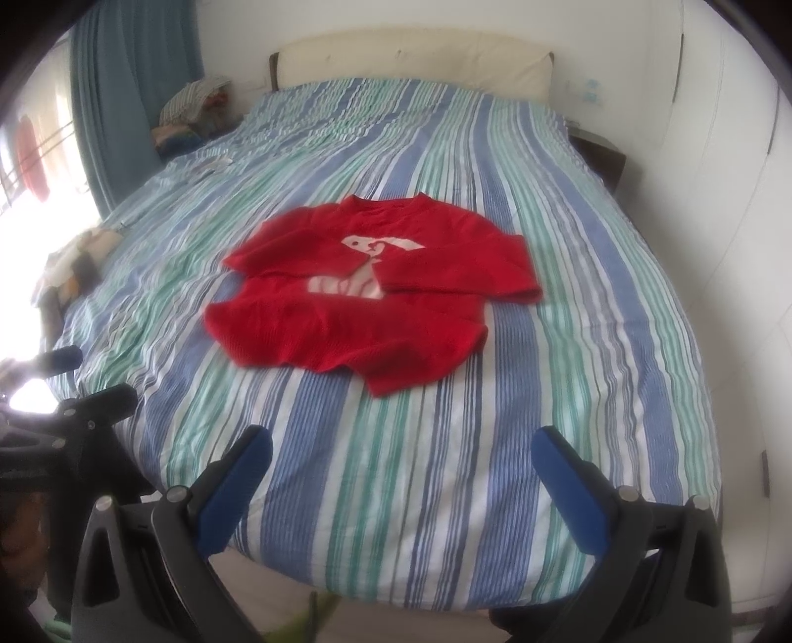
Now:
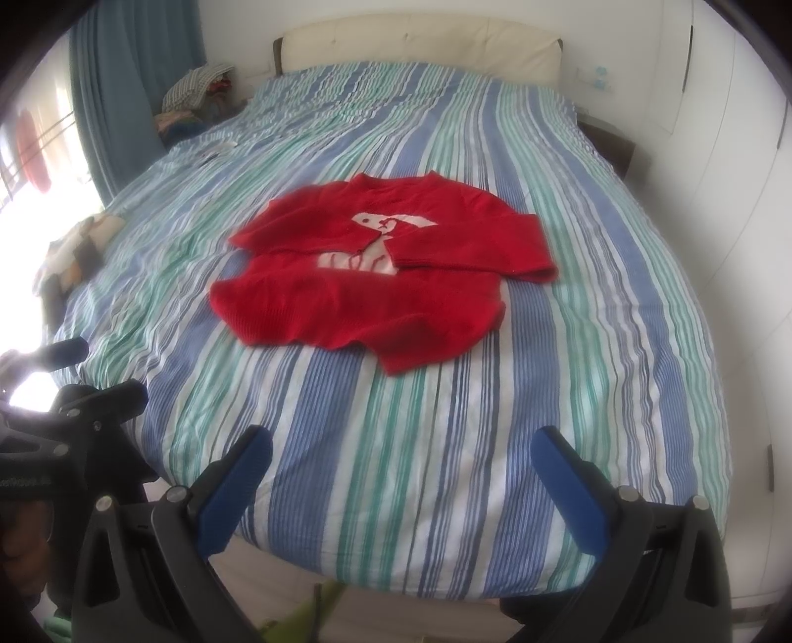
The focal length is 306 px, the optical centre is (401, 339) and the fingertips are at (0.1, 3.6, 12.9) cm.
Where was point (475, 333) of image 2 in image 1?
[458, 356]
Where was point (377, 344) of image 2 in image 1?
[363, 368]
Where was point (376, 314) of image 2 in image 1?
[363, 338]
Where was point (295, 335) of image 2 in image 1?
[286, 358]
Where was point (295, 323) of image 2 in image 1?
[285, 346]
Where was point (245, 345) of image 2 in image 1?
[238, 367]
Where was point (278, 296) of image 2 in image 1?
[269, 319]
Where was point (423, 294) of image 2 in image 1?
[408, 318]
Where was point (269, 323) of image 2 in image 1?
[261, 346]
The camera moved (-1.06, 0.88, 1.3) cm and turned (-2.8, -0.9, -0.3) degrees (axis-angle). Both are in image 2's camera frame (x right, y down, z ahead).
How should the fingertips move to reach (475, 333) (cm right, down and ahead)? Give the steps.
In image 1: (458, 356)
Lens distortion: too large to triangulate
Depth by eye ≈ 29.6 cm
Right of the camera ≈ 7.4 cm
Down from the camera ≈ -0.6 cm
Offset = (right, down, depth) - fingertips = (7.4, -0.6, 29.6) - (0.1, 3.6, 12.9) = (7.3, -4.2, 16.7) cm
Between the fingers? no
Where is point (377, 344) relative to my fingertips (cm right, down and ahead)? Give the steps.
In image 1: (363, 368)
Lens distortion: small
With the camera's turn undone = (363, 368) rotated by (2.8, 0.9, 0.3) degrees = (368, 353)
Parallax in x = 368 - 377 = -9 px, too small to triangulate
Depth by eye ≈ 29.0 cm
Right of the camera = (x - centre x) · depth / focal length = (377 - 401) · 29.0 / 306 = -2.3 cm
Down from the camera = (y - centre y) · depth / focal length = (344 - 339) · 29.0 / 306 = 0.5 cm
Offset = (right, down, depth) - fingertips = (-2.3, 0.5, 29.0) - (0.1, 3.6, 12.9) = (-2.4, -3.1, 16.1) cm
Between the fingers? no
